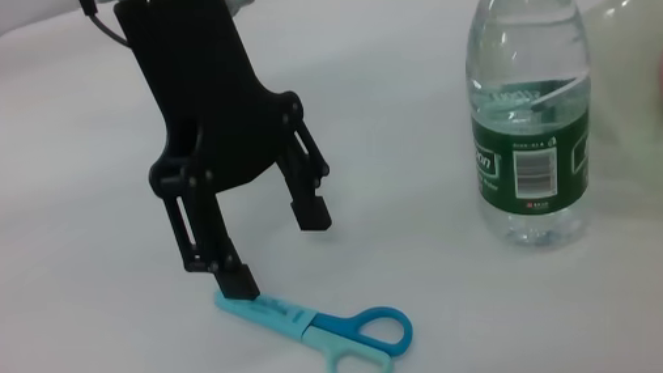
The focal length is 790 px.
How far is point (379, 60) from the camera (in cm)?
63.8
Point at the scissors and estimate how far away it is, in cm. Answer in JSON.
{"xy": [335, 335], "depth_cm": 41.8}
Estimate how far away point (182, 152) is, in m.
0.383
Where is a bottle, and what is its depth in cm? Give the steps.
Location: (527, 66)
Endpoints: (467, 79), (588, 73)
Size in the image = sqrt((588 - 467)^2 + (79 - 73)^2) = 121 px
Real size: about 5.6 cm
Distance = focal length * real size / size in the image = 790 * 5.6 / 121 = 36.6 cm
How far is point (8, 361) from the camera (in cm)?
45.4
